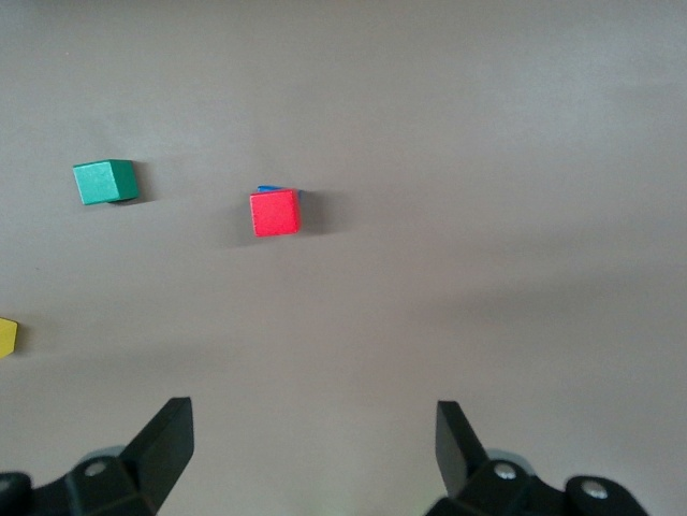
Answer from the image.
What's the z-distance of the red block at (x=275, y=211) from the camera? 479mm
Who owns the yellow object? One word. Unknown
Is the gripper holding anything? No, it's empty.
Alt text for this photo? A few colorful blocks lie on a plain gray surface in front of a robot's black gripper fingers.
